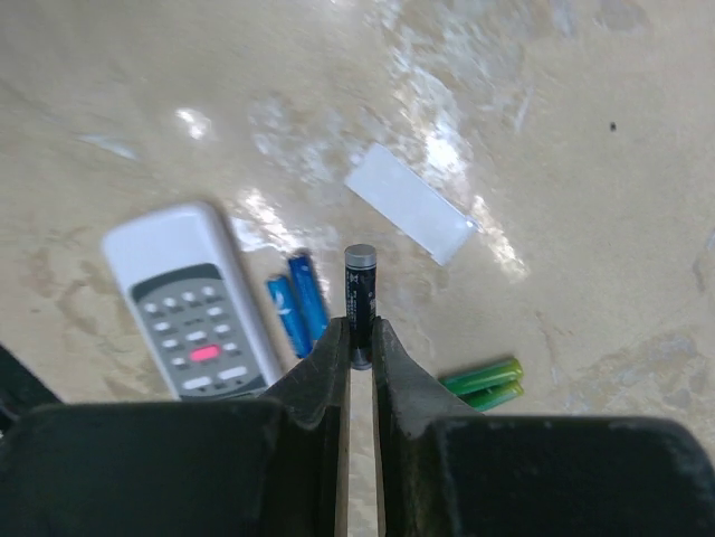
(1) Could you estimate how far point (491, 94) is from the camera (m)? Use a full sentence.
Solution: The z-distance from the camera to point (491, 94) is 0.191 m.
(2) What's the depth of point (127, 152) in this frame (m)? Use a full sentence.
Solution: From the viewpoint of this photo, point (127, 152) is 0.198 m away.
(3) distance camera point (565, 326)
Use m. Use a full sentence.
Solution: Point (565, 326) appears at a camera distance of 0.224 m.
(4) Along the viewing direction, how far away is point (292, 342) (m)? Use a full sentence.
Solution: Point (292, 342) lies at roughly 0.217 m from the camera.
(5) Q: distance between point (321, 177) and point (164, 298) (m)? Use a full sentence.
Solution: The distance of point (321, 177) from point (164, 298) is about 0.091 m.
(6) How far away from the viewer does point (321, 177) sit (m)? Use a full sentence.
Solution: Looking through the camera, point (321, 177) is about 0.201 m away.
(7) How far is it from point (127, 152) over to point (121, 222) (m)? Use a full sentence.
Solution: Measured in 3D, the distance from point (127, 152) to point (121, 222) is 0.033 m.
